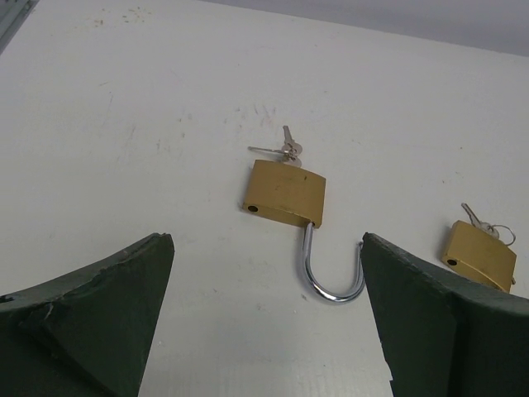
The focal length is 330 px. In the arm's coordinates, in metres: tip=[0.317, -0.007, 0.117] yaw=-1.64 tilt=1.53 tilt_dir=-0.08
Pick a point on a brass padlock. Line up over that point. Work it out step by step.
Brass padlock: at (476, 254)
Going straight down, the gripper lands at: (239, 311)
Offset right in the image: about 0.198 m
Offset up in the image: about 0.056 m
Image right, in the arm's axes = (cos(yaw), sin(yaw)) = (cos(-1.64), sin(-1.64)) = (-0.069, -0.998)
Image up, in the arm's axes = (-sin(yaw), cos(yaw)) = (0.998, -0.069)
Move = offset right * image right + offset up * image up = 0.198 * (-0.069, -0.998) + 0.056 * (0.998, -0.069) = (0.042, -0.201) m
New position = tip + move = (0.317, -0.007) + (0.042, -0.201) = (0.359, -0.208) m
Length of the move = sqrt(0.042^2 + (-0.201)^2) = 0.205 m
Lined up before the move (within 0.02 m)? 0.205 >= 0.02, so no
